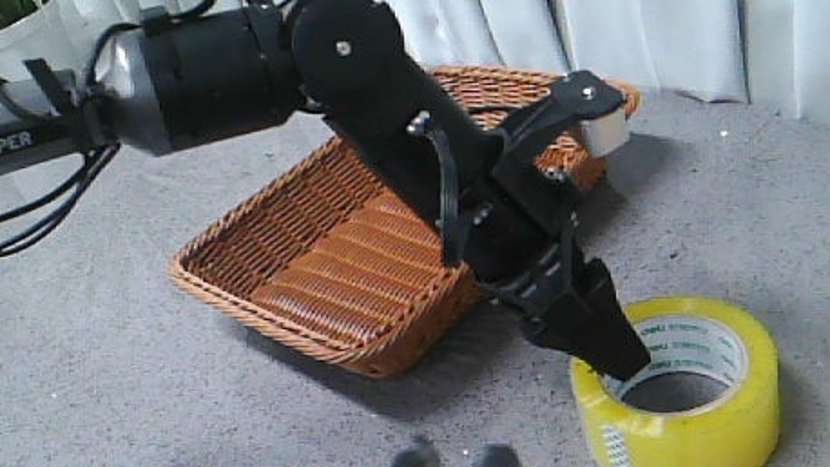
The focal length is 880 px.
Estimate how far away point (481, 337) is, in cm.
61.7
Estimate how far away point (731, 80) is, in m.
0.749
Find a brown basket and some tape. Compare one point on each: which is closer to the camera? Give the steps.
Brown basket: at (323, 263), depth ≈ 72.3 cm
Tape: at (698, 451), depth ≈ 45.5 cm
Comparison: 45.5 < 72.3
Answer: tape
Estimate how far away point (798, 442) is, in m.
0.482
